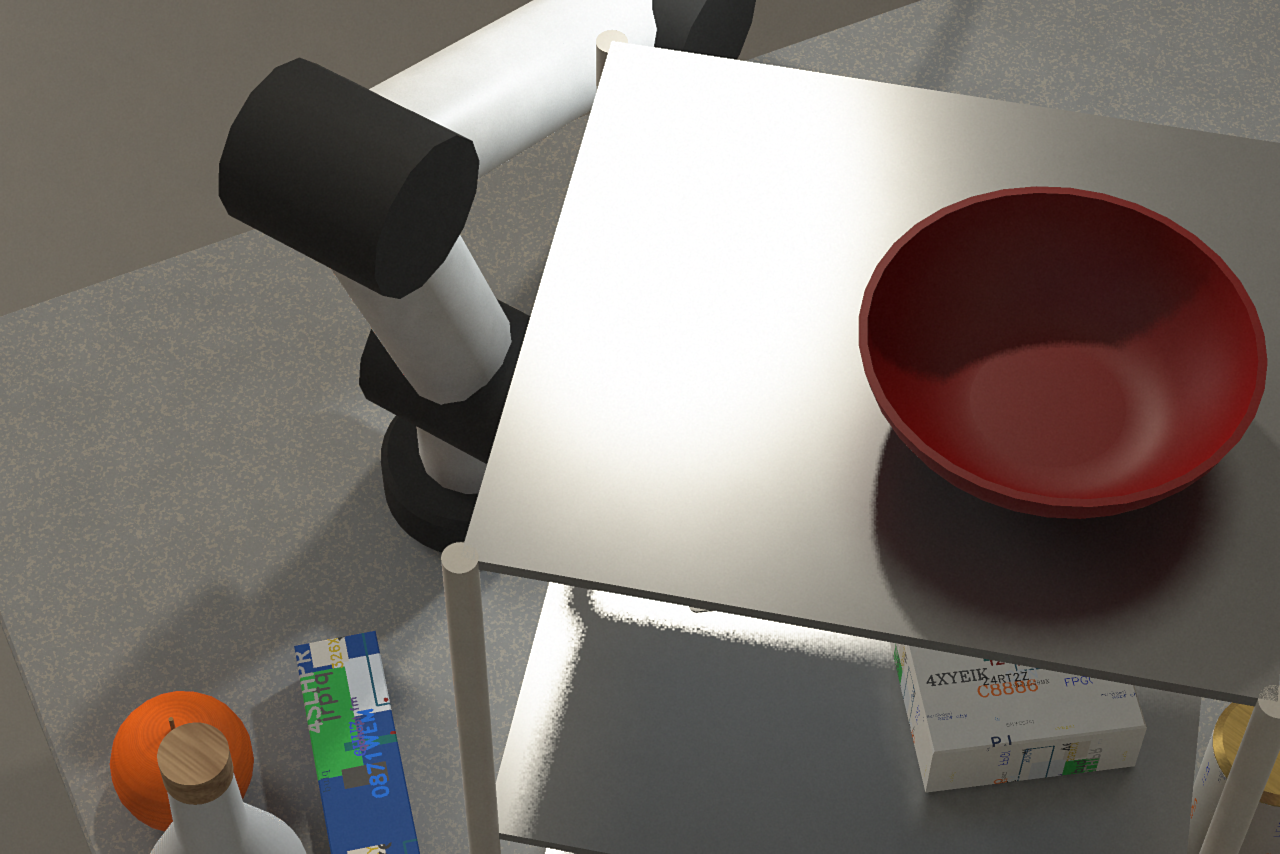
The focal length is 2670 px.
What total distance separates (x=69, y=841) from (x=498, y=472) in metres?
1.470

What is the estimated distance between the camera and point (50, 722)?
1471mm

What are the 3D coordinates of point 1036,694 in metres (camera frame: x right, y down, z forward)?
(0.151, 0.102, 1.013)

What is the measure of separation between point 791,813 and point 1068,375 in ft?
0.717

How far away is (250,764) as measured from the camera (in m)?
1.412

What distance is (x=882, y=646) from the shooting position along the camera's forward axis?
3.483 feet

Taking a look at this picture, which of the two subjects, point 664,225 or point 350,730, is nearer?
point 664,225

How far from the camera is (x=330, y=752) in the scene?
4.660ft

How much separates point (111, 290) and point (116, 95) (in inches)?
45.38

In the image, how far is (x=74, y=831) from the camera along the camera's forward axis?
2252 mm

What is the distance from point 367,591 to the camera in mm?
1524

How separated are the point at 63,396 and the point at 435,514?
0.845ft

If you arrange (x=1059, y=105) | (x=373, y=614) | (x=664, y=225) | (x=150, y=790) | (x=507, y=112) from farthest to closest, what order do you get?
(x=1059, y=105), (x=373, y=614), (x=150, y=790), (x=507, y=112), (x=664, y=225)

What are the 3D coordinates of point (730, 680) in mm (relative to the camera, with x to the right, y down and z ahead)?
(36, 100, 1052)

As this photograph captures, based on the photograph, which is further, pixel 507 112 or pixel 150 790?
pixel 150 790

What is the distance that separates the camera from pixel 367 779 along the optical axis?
141.1 cm

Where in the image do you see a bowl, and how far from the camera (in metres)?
[1061, 351], 0.909 metres

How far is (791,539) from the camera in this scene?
868 millimetres
